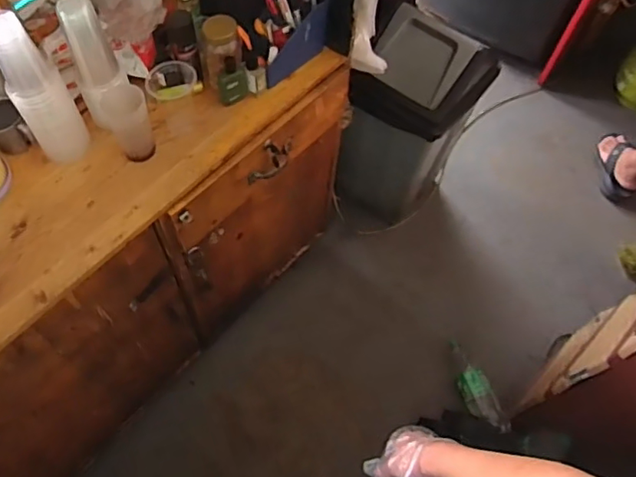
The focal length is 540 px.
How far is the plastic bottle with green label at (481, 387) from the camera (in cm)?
152.7
